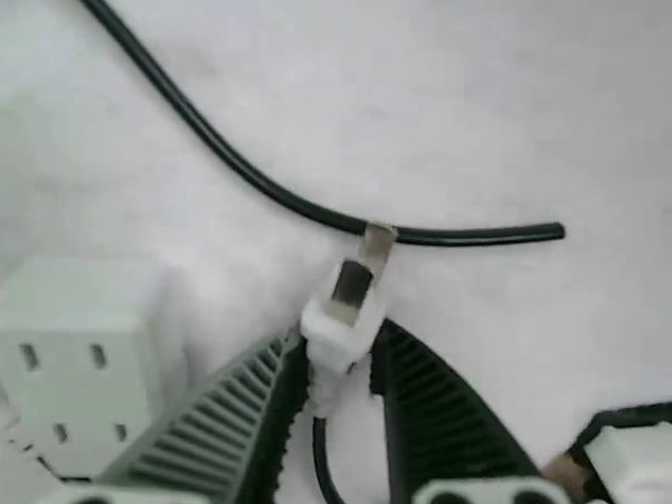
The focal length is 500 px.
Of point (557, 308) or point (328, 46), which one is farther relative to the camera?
point (557, 308)

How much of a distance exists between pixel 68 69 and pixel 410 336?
8.5 cm

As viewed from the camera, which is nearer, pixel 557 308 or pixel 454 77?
pixel 454 77

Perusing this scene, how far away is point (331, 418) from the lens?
13.2 centimetres

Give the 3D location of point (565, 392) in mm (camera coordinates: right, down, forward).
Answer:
(59, 36, 130)

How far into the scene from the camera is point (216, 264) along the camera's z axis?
0.11 m

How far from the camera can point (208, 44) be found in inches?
3.59

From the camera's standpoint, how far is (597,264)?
0.11 m

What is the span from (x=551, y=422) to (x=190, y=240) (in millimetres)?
103

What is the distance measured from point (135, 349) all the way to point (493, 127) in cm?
8.0

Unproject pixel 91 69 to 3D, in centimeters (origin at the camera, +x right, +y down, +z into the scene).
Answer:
(-4.5, -3.3, 9.3)

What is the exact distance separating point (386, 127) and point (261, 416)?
0.06 meters

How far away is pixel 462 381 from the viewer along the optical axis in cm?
10.0

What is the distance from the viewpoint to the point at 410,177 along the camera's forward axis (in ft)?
0.34

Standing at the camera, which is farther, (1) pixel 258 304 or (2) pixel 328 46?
(1) pixel 258 304

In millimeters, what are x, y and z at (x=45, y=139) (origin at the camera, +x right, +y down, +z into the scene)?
(-56, -22, 98)

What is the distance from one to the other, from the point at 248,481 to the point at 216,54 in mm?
74

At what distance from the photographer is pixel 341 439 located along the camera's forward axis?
0.444 feet

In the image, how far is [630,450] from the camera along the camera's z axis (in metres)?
0.12

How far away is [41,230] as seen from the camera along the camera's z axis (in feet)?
0.35

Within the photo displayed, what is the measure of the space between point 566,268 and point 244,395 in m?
0.07
